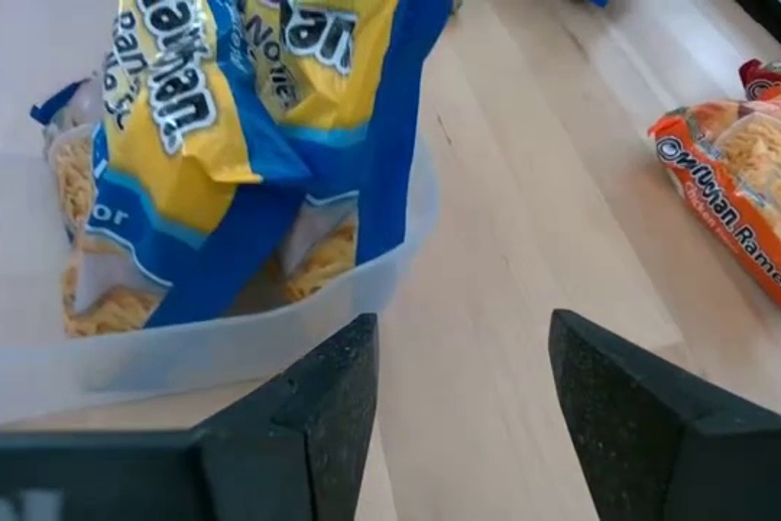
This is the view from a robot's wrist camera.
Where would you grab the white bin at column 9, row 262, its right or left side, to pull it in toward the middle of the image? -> right
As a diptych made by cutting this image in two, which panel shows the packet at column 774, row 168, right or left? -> right
